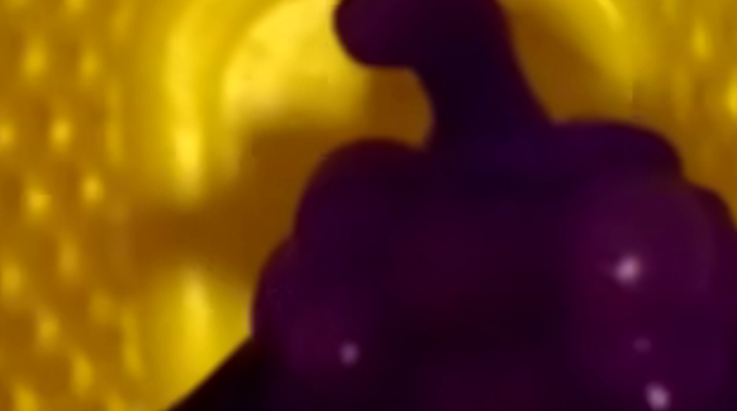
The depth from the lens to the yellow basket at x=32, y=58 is 17.0 centimeters.
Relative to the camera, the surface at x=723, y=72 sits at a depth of 19.4 centimeters.
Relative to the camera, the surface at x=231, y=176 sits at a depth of 22.7 centimeters.
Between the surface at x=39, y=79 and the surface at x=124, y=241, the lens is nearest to the surface at x=39, y=79.
